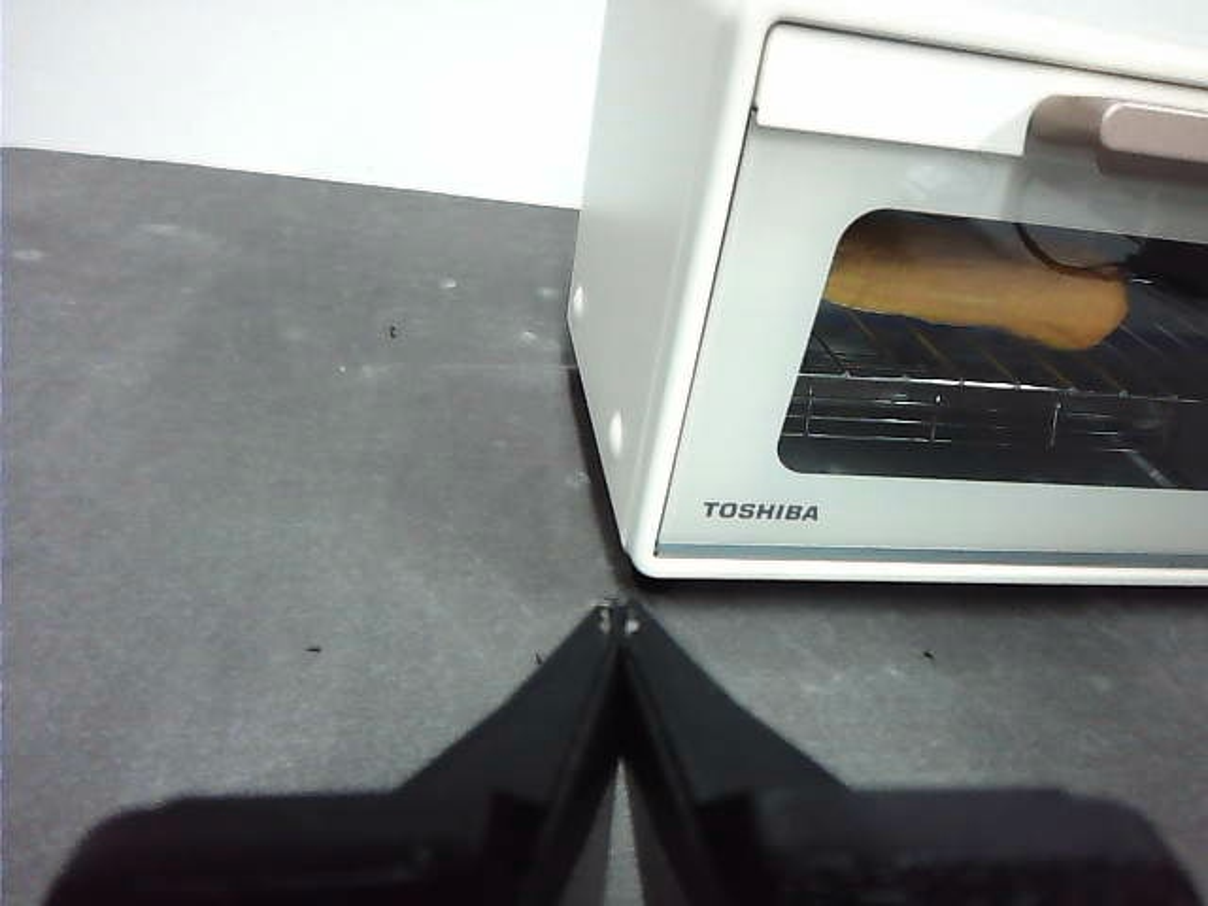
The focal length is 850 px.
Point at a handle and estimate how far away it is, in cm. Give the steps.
Pixel: (1135, 136)
Endpoints: (1116, 172), (1123, 100)
Apparent size = √((1123 − 1116)² + (172 − 100)²) = 72 px
Actual size ≈ 1.8 cm
Distance = focal length × actual size ÷ apparent size = 850 × 1.8 ÷ 72 = 21.2 cm
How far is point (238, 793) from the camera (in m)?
0.23
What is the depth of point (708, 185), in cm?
22.3
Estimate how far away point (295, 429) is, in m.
0.39
